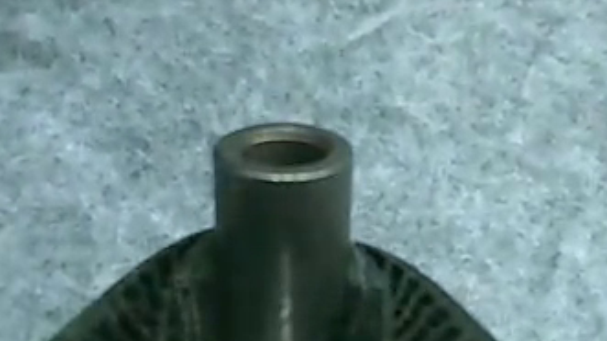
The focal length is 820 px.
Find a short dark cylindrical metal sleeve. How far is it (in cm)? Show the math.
Position in the image: (285, 252)
Opposite edges: (215, 265), (351, 265)
Size in the image = 351 - 215 = 136 px
Real size ≈ 1.8 cm
Distance = focal length × real size / size in the image = 820 × 1.8 / 136 = 10.9 cm
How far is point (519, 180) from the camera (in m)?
0.157
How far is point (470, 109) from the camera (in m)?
0.157
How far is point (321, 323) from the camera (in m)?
0.109
